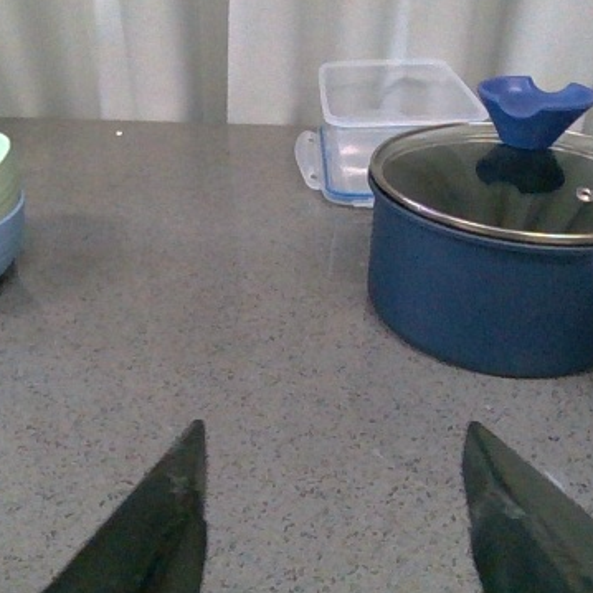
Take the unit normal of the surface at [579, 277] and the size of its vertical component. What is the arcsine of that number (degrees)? 2
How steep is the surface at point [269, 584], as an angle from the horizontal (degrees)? 0
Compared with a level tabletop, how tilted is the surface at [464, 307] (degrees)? 87
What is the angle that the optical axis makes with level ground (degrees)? 32
